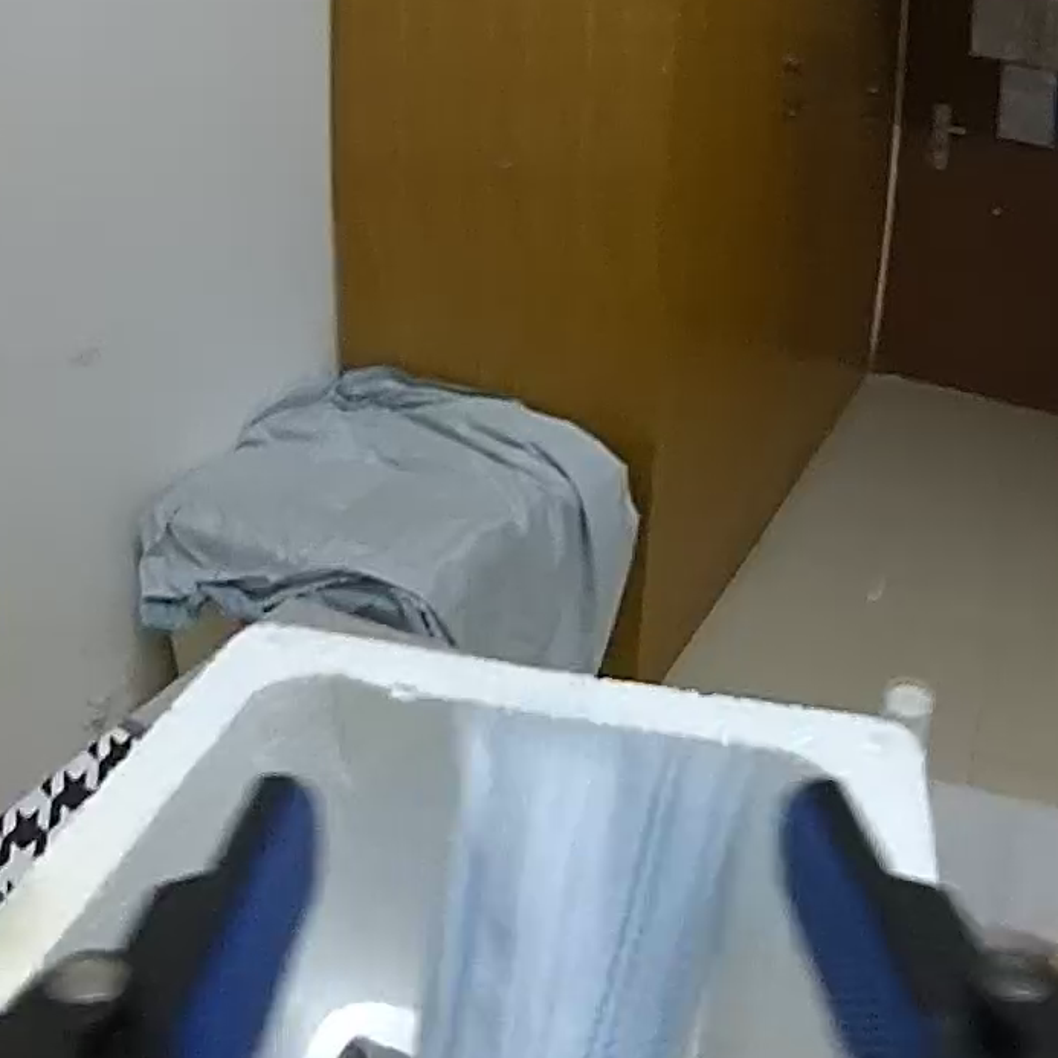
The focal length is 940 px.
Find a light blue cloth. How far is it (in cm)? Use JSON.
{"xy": [472, 522], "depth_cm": 118.2}
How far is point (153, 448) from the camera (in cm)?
125.6
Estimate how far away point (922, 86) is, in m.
3.050
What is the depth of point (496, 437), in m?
1.358
